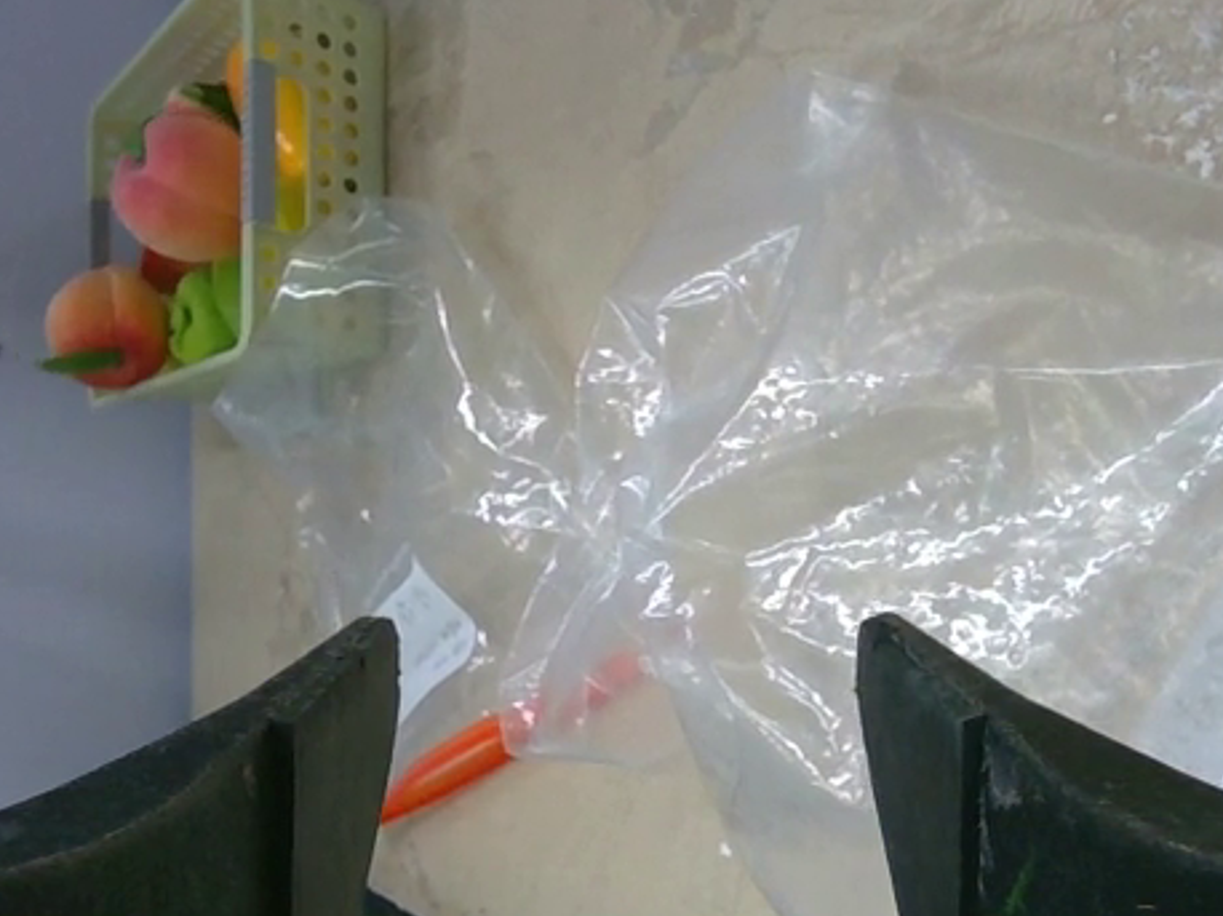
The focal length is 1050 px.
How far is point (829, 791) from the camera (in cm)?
34.8
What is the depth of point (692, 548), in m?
0.394
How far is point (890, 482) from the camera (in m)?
0.328
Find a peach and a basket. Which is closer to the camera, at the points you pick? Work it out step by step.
Peach: pixel (102, 313), depth ≈ 62.6 cm
Basket: pixel (300, 28), depth ≈ 53.1 cm
Comparison: 53.1 < 62.6
Closer: basket
